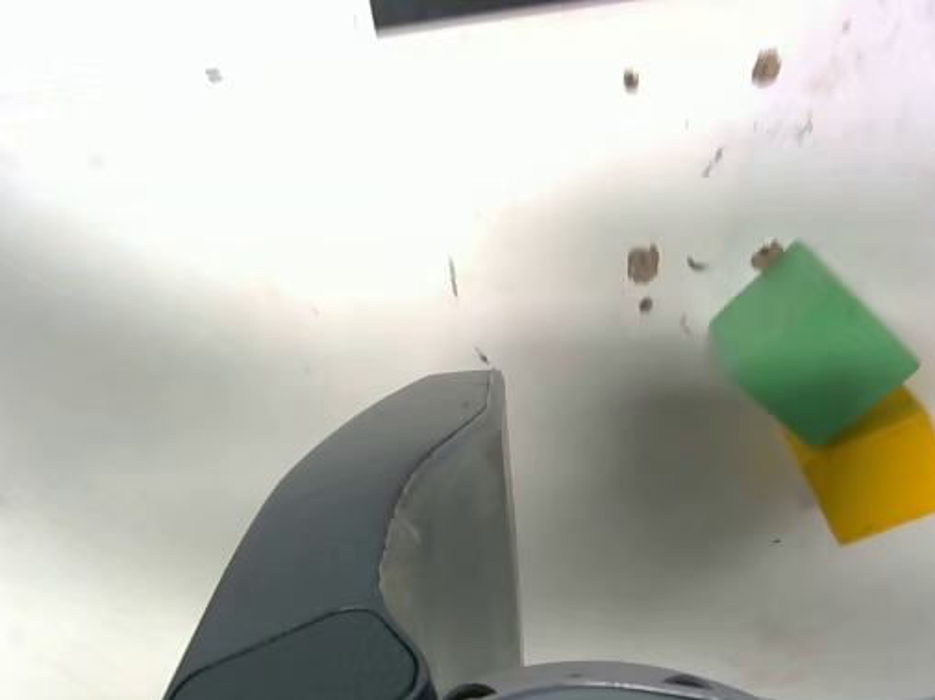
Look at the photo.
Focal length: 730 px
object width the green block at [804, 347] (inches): 1.5
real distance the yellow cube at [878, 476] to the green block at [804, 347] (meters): 0.066
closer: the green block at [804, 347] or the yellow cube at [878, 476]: green block
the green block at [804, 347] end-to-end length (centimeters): 5.4
